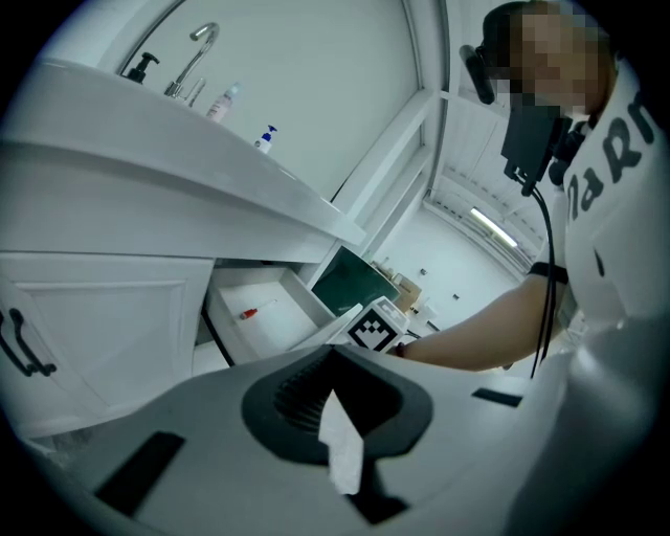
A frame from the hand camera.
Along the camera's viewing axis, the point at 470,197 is 2179 mm out.
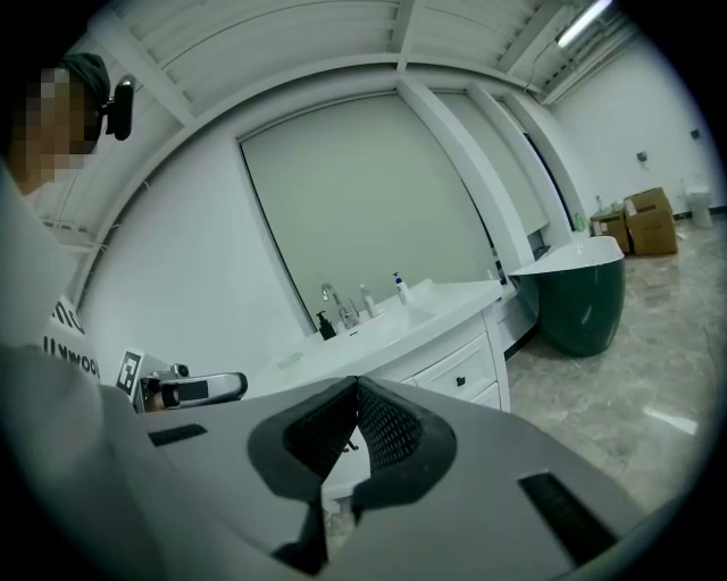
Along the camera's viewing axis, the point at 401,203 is 1100 mm out.
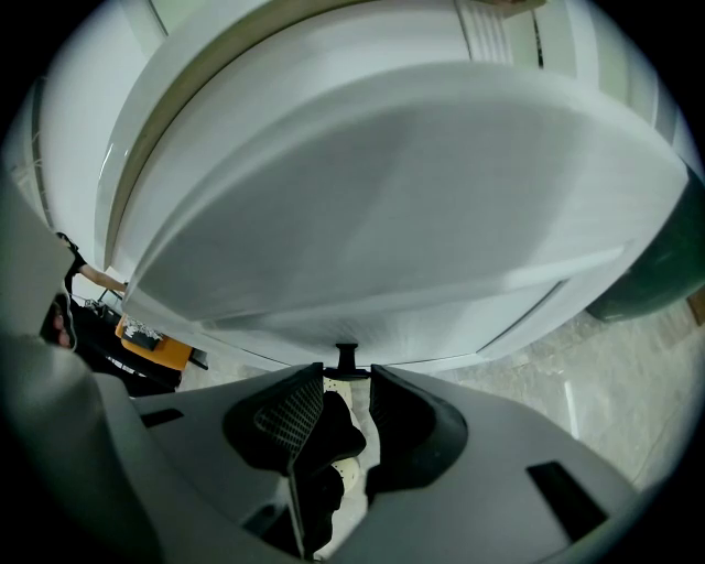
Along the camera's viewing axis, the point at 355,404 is 560 mm out.
